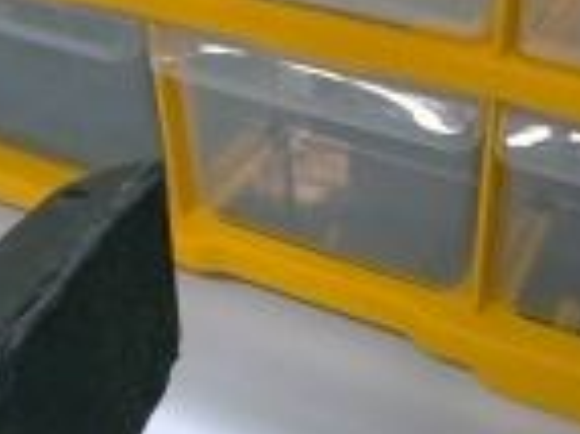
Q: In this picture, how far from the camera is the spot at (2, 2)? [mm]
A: 327mm
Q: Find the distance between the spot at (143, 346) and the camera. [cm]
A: 9.7cm
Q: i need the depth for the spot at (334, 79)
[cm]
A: 26.5cm
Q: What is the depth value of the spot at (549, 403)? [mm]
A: 283mm
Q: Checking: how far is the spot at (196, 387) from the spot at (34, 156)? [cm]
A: 13.5cm
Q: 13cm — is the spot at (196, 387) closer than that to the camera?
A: no
